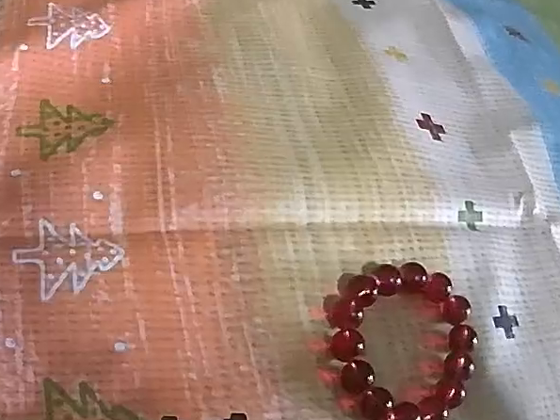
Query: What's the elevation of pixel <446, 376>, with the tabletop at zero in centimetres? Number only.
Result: 0.0
